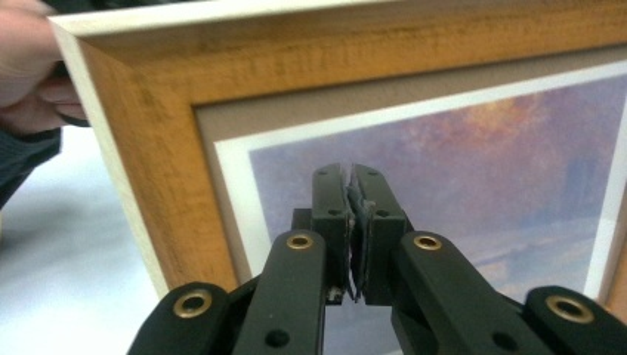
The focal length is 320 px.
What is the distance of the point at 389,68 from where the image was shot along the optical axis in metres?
0.114

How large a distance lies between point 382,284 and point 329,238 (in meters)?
0.018

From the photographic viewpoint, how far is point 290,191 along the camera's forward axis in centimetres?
9.9

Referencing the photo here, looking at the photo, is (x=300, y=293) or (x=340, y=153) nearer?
(x=300, y=293)

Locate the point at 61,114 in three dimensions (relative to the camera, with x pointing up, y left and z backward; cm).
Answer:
(3.8, 15.2, -19.2)

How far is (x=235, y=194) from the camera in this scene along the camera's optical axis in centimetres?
9.5

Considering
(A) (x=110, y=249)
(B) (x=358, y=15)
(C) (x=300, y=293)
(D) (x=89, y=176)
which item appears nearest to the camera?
(C) (x=300, y=293)

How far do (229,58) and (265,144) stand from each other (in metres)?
0.030

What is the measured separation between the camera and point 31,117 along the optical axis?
185mm

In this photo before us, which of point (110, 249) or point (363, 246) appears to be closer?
point (363, 246)

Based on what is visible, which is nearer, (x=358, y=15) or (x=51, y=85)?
(x=358, y=15)

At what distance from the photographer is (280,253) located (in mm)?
67

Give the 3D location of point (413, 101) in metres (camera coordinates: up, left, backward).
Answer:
(0.023, -0.030, -0.096)

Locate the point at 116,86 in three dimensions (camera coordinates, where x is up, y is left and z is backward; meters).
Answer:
(0.026, 0.056, -0.091)

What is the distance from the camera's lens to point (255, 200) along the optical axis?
0.318 feet

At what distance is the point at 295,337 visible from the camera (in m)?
0.047

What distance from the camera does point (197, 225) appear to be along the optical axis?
0.371 feet

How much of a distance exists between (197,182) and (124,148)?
2.4 cm

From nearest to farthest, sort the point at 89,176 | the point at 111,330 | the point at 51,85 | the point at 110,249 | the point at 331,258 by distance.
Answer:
the point at 331,258, the point at 51,85, the point at 111,330, the point at 110,249, the point at 89,176

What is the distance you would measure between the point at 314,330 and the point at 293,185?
0.178 ft

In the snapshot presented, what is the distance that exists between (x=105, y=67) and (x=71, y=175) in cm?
29.7

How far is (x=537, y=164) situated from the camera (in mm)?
123

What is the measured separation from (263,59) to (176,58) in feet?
0.084
